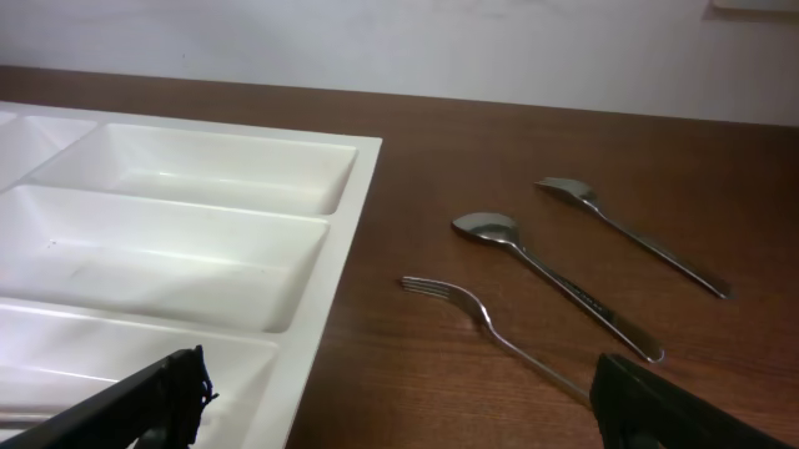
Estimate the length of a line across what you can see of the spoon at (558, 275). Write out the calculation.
Actual size ≈ 17.7 cm
Opposite edges: (468, 214), (660, 345)
Apparent size = √((660 - 468)² + (345 - 214)²) = 232 px
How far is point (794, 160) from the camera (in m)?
0.49
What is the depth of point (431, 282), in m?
0.32
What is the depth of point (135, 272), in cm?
31.0
